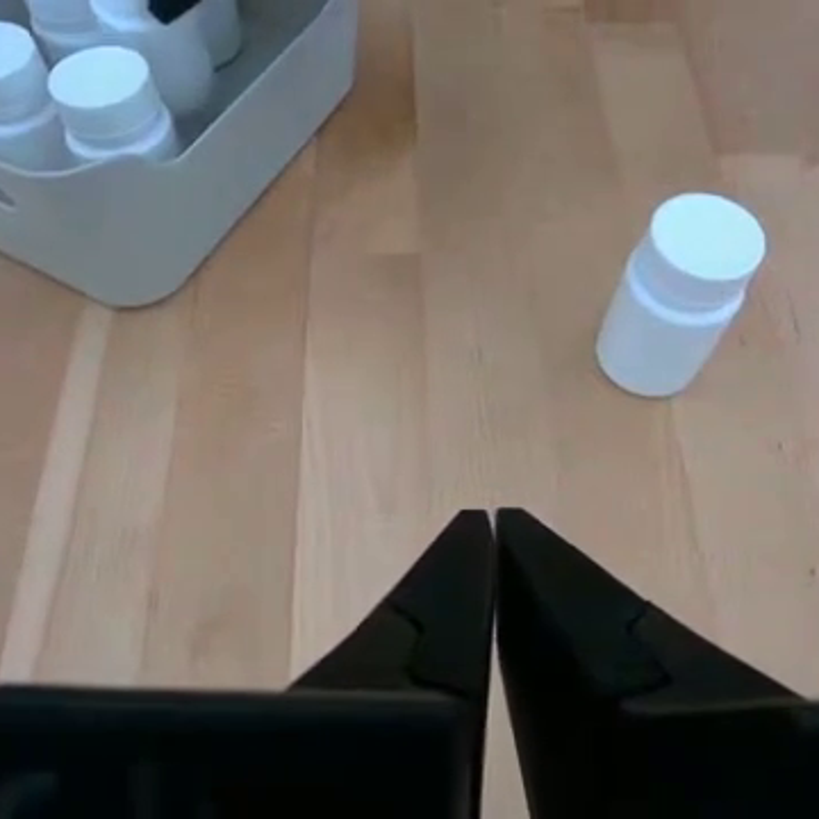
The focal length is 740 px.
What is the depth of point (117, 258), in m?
0.271
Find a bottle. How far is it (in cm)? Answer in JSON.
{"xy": [699, 253], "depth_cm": 22.5}
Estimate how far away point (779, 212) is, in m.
0.325
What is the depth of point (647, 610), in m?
0.072
